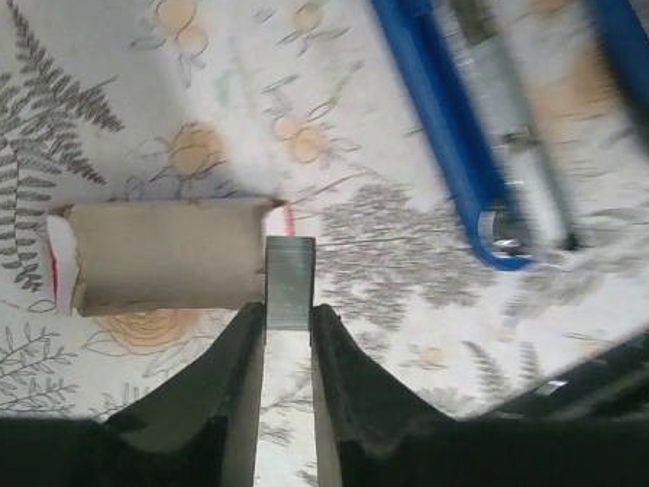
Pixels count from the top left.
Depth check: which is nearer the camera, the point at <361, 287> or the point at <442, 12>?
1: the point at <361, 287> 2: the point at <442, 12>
2

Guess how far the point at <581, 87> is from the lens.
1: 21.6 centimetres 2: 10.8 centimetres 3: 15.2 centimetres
1

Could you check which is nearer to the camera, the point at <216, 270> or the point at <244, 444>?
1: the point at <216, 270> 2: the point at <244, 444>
2

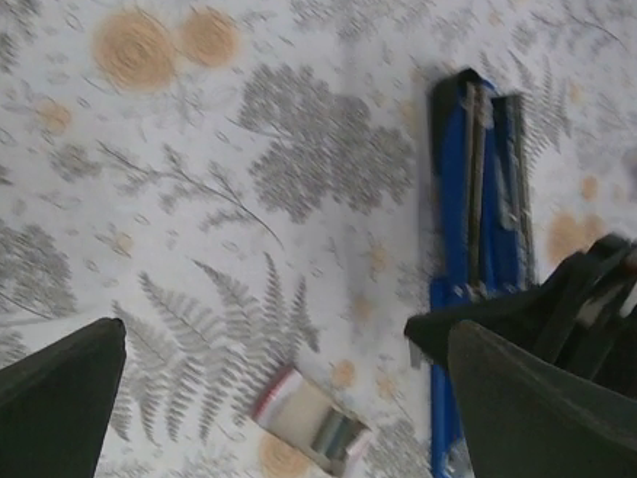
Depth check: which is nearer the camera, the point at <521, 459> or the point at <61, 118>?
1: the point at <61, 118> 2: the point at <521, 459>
2

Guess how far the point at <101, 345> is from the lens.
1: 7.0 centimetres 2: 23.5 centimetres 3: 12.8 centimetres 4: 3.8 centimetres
3

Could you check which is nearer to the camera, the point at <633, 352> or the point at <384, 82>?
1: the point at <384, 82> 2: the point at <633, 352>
2

